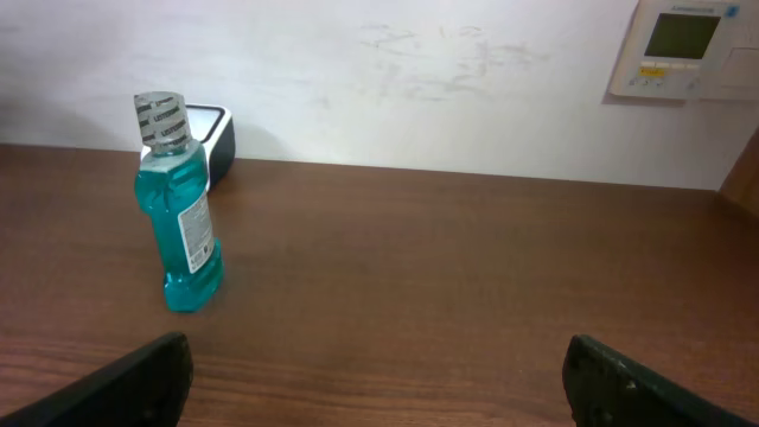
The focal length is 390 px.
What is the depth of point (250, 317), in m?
0.33
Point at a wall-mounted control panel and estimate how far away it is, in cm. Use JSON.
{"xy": [681, 48], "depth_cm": 53.3}
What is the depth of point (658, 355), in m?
0.32
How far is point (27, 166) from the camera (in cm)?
55.8
